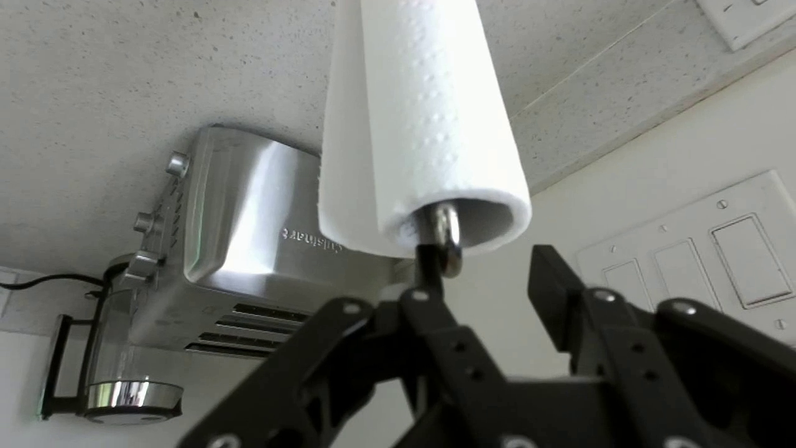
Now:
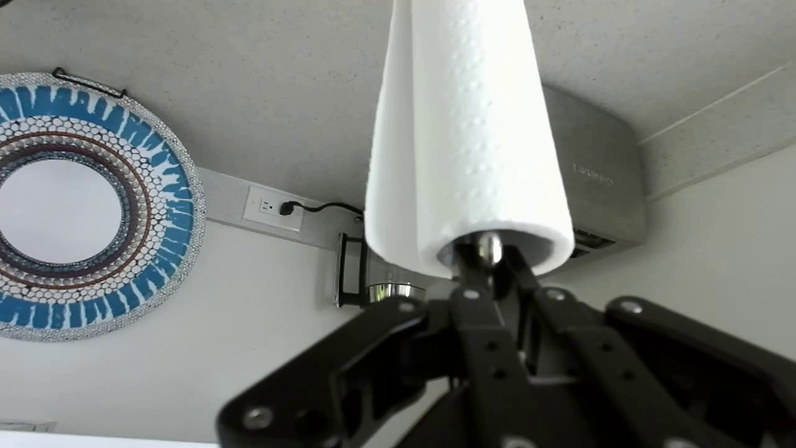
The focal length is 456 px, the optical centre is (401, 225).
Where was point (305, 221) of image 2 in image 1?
[13, 301]
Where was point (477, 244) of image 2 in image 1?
moved
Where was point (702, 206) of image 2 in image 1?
hidden
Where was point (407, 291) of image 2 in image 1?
[143, 390]
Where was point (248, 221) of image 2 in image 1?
out of view
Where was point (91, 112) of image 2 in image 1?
out of view
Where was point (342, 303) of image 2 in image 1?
[49, 414]
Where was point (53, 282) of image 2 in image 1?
out of view
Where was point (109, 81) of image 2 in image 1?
out of view
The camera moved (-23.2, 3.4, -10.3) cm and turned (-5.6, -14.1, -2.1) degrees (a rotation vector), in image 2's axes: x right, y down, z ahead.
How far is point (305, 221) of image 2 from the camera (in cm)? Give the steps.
Same point in image 1: (13, 301)
Lens distortion: small
Corrected for the turn = (13, 301) rotated by (5.6, 14.1, 2.1) degrees = (177, 238)
Disparity in x = 177 − 305 = -128 px
Pixels from centre = 177 − 401 = -224 px
Depth = (focal length × move right − pixels from centre × move ahead) ÷ disparity = (456 × (-23.2) − (-224) × (-10.3)) ÷ (-128) = (-10579.2 − 2307.2) ÷ (-128) = -12886.4 ÷ (-128) = 100.7 cm
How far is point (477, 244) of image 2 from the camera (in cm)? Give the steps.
Same point in image 1: it moved, so can't triangulate
Depth by eye ≈ 16.3 cm
